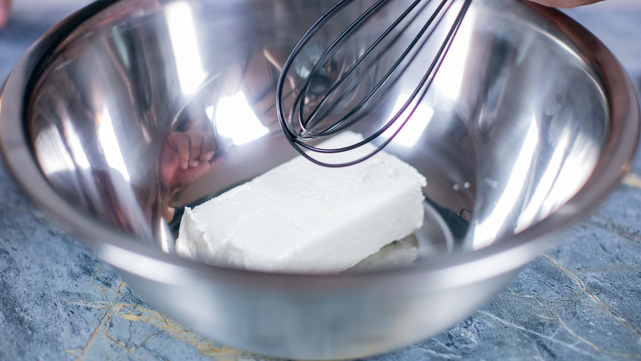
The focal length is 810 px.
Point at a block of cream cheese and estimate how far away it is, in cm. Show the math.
Position in the image: (306, 215)
Edge pixels: (177, 242), (424, 186)
Span in pixels = √((424 - 177)² + (242 - 186)²) = 253 px
True span ≈ 10.5 cm
Distance from the camera = focal length · true span / span in pixels = 810 · 10.5 / 253 = 33.6 cm
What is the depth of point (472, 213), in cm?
36.0
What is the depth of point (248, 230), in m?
0.32
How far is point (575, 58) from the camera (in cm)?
33.0
